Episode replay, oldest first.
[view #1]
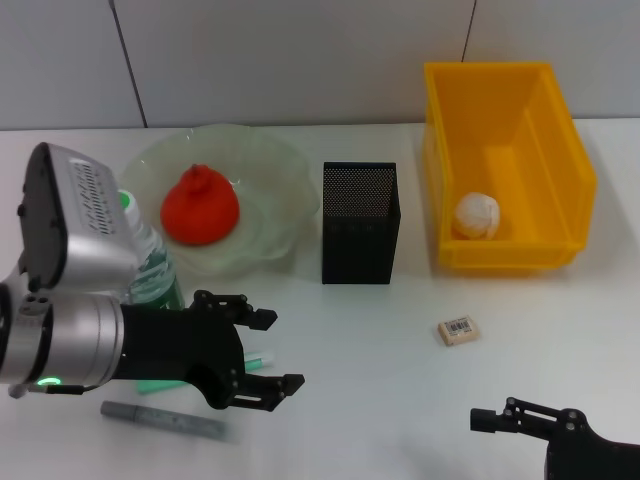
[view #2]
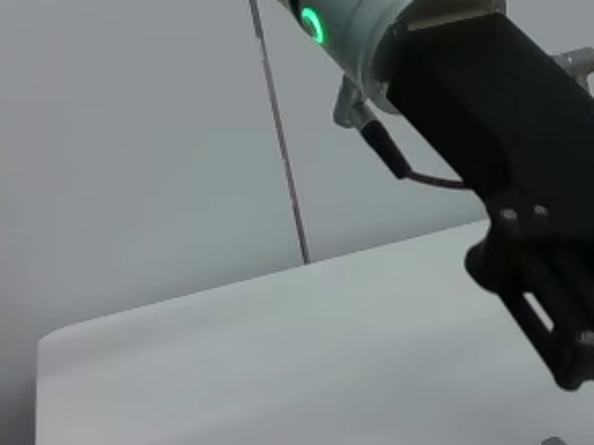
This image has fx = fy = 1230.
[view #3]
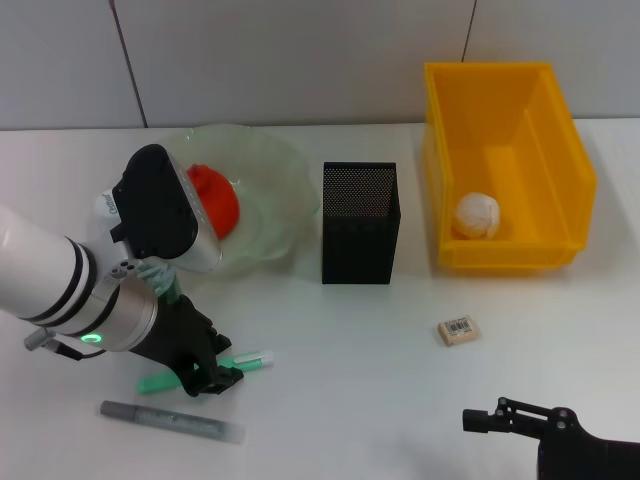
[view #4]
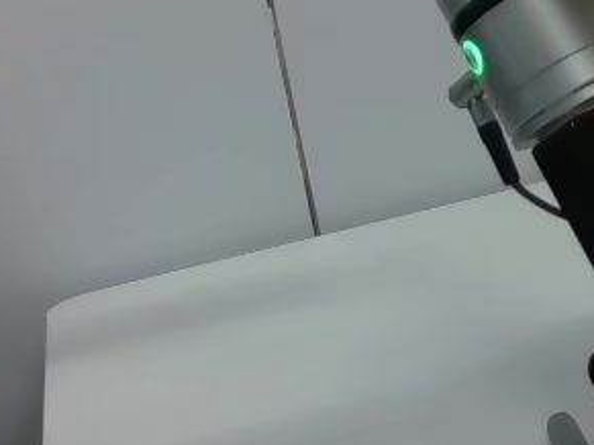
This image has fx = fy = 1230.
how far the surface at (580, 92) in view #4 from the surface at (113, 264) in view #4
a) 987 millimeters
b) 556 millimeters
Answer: b
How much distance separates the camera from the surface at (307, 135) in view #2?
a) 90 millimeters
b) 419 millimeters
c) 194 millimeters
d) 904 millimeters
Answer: d
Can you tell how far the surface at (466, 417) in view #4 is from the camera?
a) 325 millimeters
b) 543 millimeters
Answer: b
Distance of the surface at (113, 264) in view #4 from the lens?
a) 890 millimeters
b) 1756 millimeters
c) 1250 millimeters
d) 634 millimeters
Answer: a
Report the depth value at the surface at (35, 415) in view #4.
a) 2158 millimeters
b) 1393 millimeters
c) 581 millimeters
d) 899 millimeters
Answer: d
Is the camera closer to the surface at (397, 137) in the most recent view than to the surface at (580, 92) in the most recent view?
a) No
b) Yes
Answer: a
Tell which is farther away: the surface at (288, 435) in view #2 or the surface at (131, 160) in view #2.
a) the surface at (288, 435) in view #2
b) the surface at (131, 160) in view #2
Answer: b
